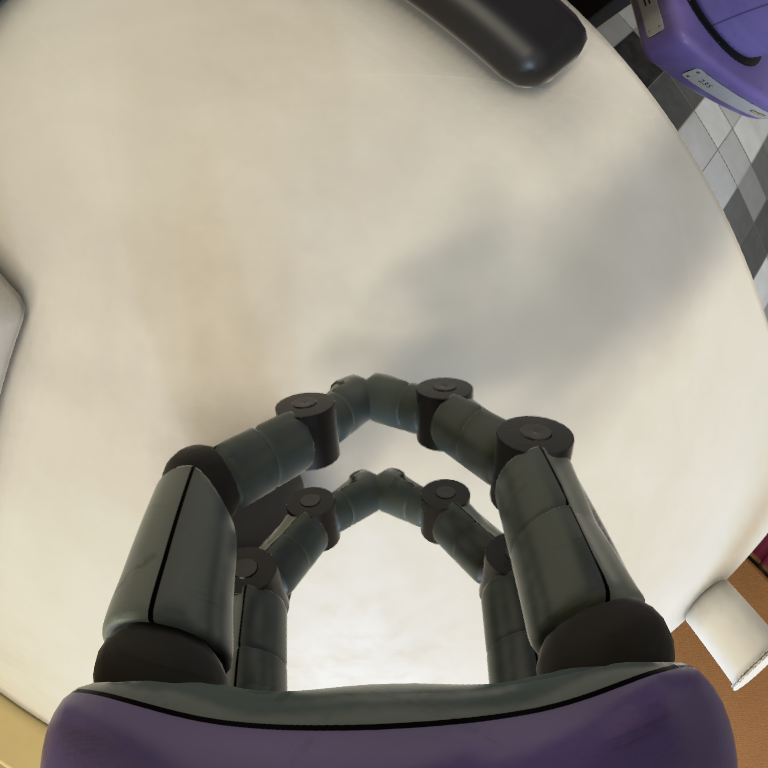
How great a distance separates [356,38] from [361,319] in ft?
0.476

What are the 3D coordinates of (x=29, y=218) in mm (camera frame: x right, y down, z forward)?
(-204, -95, 148)

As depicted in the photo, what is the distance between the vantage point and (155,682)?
2.9 cm

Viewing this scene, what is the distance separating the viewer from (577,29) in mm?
115

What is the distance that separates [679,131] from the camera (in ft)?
2.954

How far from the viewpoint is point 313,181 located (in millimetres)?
164

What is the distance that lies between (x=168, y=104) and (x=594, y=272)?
24.0cm

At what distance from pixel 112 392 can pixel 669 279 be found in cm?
33.6

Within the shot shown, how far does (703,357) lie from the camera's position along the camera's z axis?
0.213 m

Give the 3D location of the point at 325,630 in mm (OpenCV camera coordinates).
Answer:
(-45, 190, 261)

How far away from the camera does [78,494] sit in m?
0.207

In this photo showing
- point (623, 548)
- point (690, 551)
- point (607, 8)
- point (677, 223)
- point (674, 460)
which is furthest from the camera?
point (607, 8)

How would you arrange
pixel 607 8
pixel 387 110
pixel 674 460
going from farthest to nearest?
pixel 607 8
pixel 674 460
pixel 387 110

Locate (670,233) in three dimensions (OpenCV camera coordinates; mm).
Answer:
(174, -91, 183)

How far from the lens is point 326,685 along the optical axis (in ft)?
0.960

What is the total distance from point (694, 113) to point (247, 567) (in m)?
1.739

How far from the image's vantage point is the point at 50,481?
20.2cm

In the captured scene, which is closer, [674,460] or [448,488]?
[448,488]

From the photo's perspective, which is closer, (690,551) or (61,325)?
(61,325)

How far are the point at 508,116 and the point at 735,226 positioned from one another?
5.395 feet

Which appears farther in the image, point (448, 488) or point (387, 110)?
point (387, 110)

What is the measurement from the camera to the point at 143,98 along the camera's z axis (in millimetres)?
138

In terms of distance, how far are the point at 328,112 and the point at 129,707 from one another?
0.205 m
